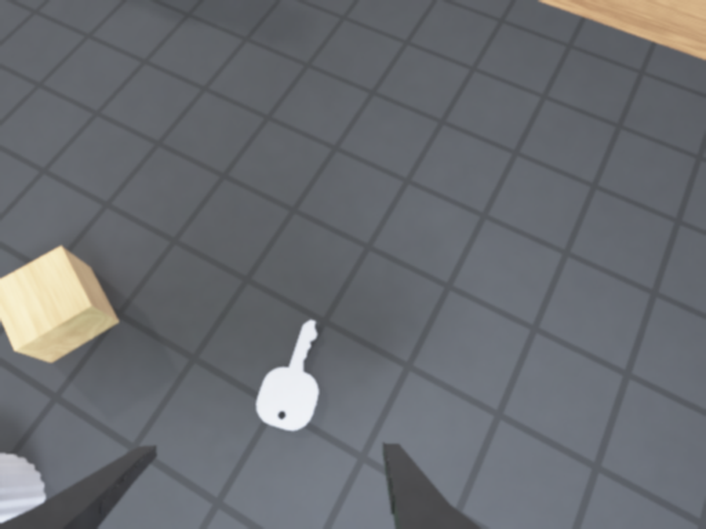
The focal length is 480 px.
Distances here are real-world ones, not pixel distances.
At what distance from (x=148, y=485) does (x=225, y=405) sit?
4.3cm

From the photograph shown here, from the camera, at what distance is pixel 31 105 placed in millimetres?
278

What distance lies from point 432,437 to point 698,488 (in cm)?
11.0

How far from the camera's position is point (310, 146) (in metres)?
0.265

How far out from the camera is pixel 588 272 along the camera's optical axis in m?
0.235

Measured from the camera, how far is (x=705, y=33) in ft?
4.915

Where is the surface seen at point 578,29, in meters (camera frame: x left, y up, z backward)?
(-0.138, 0.144, -0.296)

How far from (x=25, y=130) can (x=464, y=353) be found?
0.875 feet

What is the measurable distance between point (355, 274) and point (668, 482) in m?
0.159

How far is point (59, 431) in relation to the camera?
21.0 cm

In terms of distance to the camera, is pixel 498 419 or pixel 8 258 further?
pixel 8 258

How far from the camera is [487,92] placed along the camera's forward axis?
10.95 inches

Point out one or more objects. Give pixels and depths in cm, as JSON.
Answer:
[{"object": "key", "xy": [290, 389], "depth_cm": 21.2}, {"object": "block", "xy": [53, 306], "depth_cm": 20.5}]

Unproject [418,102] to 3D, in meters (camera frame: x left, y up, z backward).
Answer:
(-0.037, 0.093, -0.276)

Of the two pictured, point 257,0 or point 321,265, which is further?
point 257,0

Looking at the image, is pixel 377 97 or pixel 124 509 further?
pixel 377 97

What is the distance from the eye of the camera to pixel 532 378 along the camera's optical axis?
21.6cm

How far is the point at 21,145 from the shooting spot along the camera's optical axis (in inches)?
10.53
